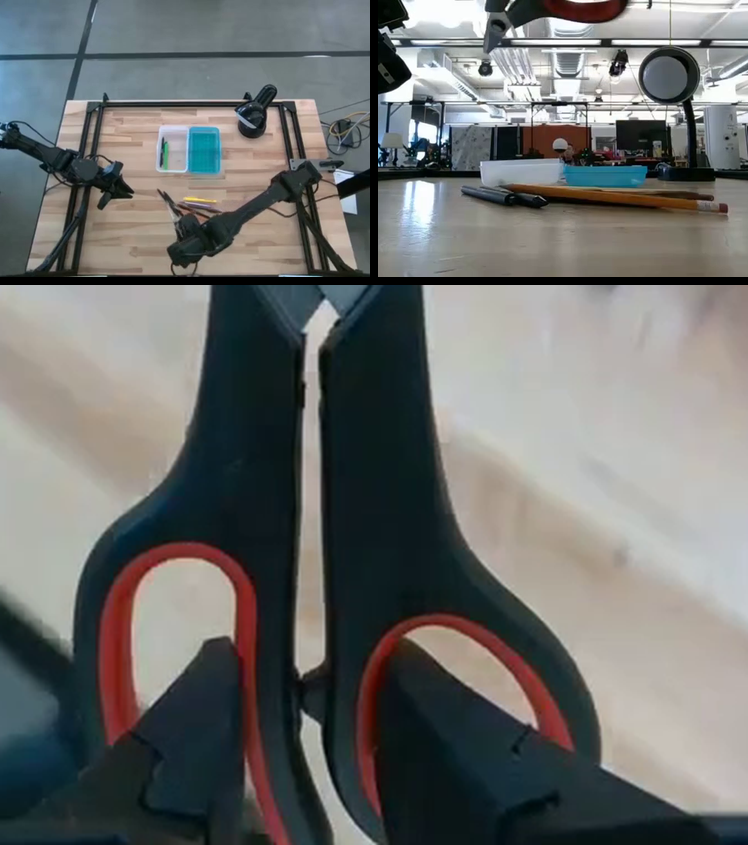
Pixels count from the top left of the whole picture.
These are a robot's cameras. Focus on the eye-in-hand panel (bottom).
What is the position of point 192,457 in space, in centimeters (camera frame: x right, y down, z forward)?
(-2.4, -1.4, 9.2)

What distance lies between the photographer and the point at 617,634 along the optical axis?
0.218m

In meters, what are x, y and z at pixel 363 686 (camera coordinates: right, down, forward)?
(-0.002, 0.016, 0.098)

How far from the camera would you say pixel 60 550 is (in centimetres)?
25.0

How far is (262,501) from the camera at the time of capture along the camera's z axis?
9.2cm

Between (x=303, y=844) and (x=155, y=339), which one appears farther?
(x=155, y=339)

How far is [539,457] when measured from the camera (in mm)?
214

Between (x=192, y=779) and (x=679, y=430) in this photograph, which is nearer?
(x=192, y=779)

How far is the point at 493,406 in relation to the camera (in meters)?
0.214

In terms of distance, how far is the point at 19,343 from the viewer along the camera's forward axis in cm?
24.3

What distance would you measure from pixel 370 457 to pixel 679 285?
0.147 m

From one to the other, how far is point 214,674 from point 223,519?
20 millimetres

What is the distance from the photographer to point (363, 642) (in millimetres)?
97

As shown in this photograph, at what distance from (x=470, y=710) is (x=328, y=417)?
0.126 feet

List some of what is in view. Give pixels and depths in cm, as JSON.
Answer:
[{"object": "scissors", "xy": [379, 515], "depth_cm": 9.3}]

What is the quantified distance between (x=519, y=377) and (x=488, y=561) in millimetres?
53

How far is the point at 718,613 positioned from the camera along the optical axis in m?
0.212

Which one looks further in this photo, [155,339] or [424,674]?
[155,339]
